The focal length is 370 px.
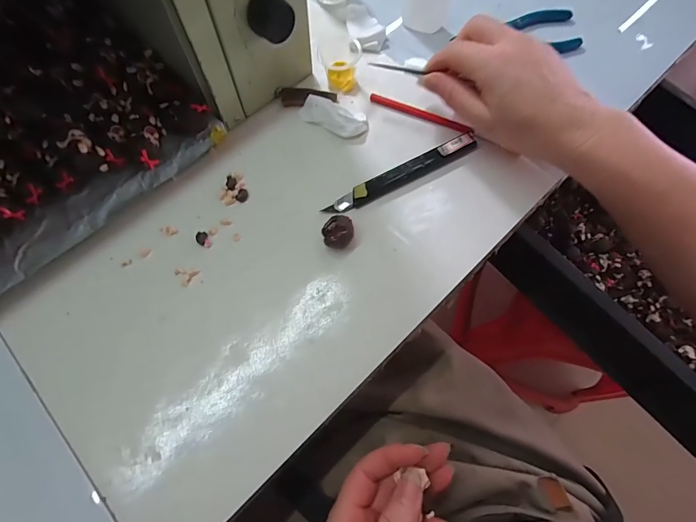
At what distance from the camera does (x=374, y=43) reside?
359 millimetres

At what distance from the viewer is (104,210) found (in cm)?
28.7

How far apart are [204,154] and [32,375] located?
0.205m

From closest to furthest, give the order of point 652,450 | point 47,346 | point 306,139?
point 47,346, point 306,139, point 652,450

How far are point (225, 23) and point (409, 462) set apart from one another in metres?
0.327

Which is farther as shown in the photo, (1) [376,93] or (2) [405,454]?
(1) [376,93]

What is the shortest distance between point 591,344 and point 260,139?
1.701 ft

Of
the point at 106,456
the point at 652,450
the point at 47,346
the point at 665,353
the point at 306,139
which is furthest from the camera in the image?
the point at 652,450

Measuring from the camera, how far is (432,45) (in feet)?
1.202

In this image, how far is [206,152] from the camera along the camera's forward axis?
31.8cm

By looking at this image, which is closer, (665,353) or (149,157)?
(149,157)

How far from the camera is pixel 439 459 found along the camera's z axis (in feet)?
0.833

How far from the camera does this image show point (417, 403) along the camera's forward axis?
344 mm

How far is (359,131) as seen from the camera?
32.0 centimetres

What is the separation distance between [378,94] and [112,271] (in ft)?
0.887

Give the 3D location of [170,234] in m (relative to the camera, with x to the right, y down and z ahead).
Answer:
(-0.140, -0.021, 0.290)

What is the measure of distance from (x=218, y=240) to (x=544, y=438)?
36.5 centimetres

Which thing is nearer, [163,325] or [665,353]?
[163,325]

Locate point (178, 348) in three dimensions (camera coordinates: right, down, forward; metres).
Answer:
(-0.122, 0.063, 0.264)

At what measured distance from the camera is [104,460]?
0.767 feet

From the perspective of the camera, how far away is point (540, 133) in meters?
0.254

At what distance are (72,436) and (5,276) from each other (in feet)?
0.410

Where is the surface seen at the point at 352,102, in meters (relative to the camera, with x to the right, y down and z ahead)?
(0.005, -0.147, 0.340)
